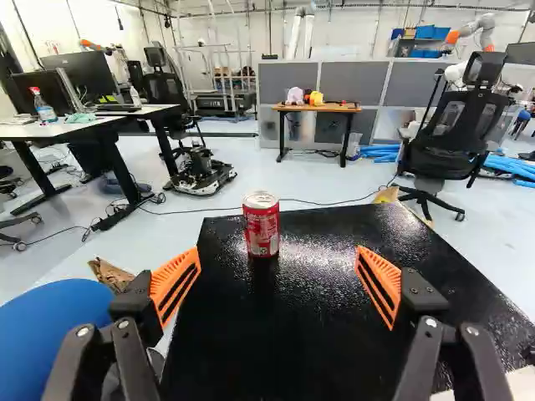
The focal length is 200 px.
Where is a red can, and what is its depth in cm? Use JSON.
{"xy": [262, 227], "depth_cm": 30.9}
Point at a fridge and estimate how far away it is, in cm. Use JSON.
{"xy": [309, 335], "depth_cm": 24.7}
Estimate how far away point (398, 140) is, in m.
2.93
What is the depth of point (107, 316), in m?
0.48
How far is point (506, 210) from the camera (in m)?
1.83
